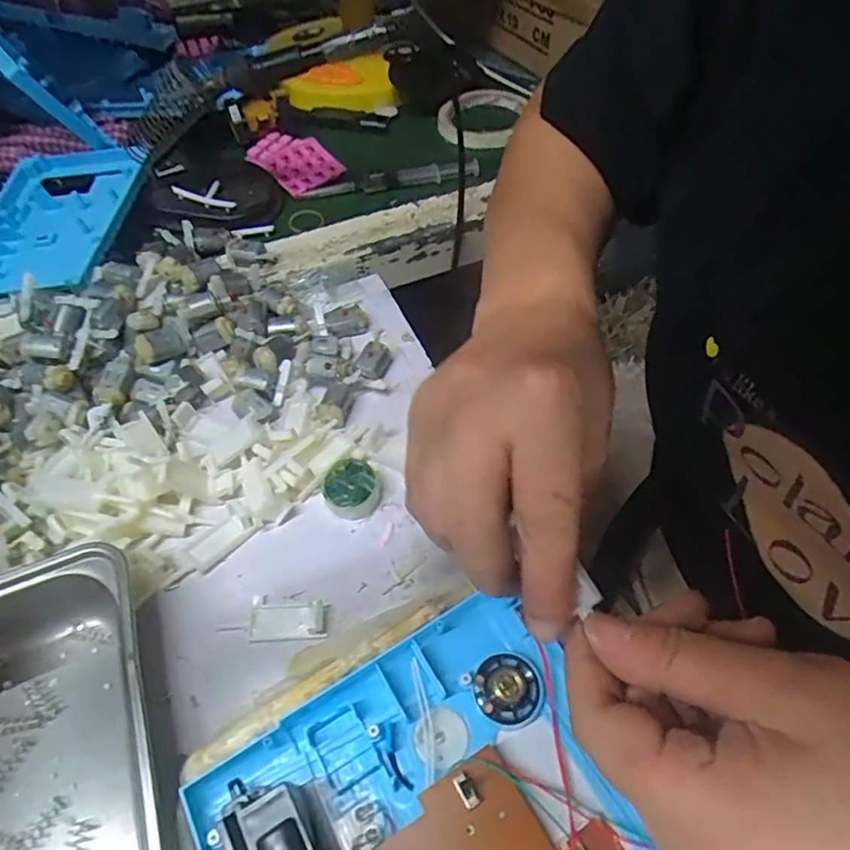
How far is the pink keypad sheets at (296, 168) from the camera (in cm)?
54.7
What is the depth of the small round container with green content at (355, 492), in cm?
34.9
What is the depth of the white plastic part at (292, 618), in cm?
30.8
